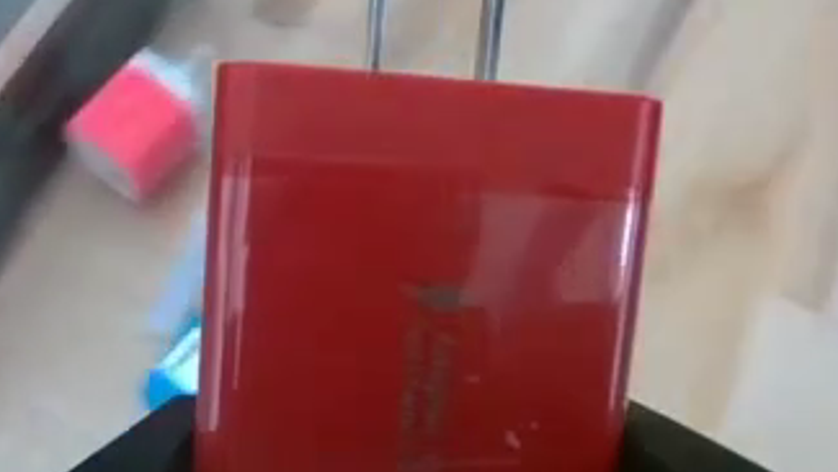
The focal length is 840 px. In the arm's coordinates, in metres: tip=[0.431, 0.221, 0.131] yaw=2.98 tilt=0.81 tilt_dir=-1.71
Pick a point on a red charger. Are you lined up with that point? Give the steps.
Red charger: pixel (424, 328)
Spot straight below the gripper: (397, 430)
Gap right in the image ≈ 0.002 m
Gap up in the image ≈ 0.001 m
Image right, in the arm's axes = (cos(yaw), sin(yaw)) = (cos(2.98), sin(2.98)) = (-0.987, 0.161)
Image up, in the arm's axes = (-sin(yaw), cos(yaw)) = (-0.161, -0.987)
Move = gap right · image right + gap up · image up = 0.002 · (-0.987, 0.161) + 0.001 · (-0.161, -0.987) = (-0.002, -0.001) m
New position = tip + move = (0.431, 0.221) + (-0.002, -0.001) = (0.429, 0.220) m
Length of the move = √((-0.002)² + (-0.001)²) = 0.002 m
Lined up (within 0.02 m)? 0.002 < 0.02, so yes
